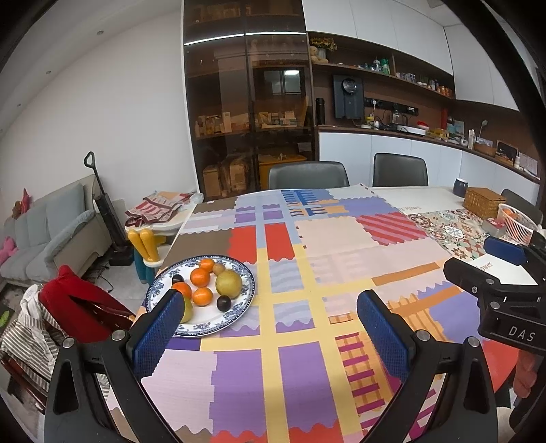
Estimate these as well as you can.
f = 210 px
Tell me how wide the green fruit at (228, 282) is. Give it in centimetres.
4.5
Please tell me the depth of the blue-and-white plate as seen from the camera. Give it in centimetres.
30.8
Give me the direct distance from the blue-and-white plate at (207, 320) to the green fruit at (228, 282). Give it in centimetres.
7.5
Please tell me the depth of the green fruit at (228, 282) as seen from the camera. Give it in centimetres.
34.4
